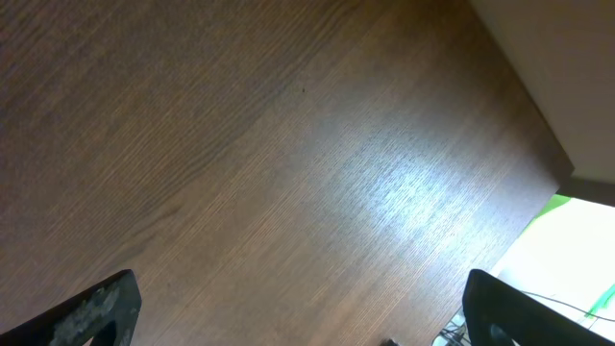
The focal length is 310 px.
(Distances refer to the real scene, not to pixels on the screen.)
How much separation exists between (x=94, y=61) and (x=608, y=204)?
59.8 centimetres

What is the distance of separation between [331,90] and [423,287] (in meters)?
0.28

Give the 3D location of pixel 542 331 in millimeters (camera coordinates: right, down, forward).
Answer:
(50, 33, 65)

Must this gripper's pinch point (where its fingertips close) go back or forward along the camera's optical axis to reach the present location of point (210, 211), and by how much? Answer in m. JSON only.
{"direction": "forward", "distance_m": 0.218}

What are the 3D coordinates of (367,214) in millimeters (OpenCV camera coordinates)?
(73, 50, 364)

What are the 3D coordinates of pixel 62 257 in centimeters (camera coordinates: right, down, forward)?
(-22.2, 7.8, 28.4)

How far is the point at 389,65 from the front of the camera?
13.26 inches

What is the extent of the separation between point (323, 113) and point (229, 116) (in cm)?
9.6

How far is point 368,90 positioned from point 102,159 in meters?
0.27

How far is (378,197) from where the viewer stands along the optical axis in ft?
1.19

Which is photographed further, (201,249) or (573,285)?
(573,285)

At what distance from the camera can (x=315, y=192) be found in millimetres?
341

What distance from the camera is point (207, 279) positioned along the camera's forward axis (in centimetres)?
32.5

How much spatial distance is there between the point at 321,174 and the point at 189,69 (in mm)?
166

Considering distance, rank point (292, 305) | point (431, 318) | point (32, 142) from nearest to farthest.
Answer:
point (32, 142), point (292, 305), point (431, 318)

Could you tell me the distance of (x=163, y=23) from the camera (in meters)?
0.27

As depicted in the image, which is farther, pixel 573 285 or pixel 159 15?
pixel 573 285

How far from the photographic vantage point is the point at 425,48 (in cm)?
34.4

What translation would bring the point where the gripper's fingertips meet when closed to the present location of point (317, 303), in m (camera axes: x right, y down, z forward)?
(0.015, 0.121, 0.273)

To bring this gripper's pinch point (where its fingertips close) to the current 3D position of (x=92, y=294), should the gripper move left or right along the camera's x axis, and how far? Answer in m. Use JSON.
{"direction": "left", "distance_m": 0.051}

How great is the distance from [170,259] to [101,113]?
15.1cm

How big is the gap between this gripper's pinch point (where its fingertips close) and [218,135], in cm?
23.3

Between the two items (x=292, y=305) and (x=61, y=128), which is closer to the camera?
(x=61, y=128)

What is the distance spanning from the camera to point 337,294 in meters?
0.37

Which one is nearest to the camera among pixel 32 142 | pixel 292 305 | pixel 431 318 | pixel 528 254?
pixel 32 142

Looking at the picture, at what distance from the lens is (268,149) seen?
31.8 cm

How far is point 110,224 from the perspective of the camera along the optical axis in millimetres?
290
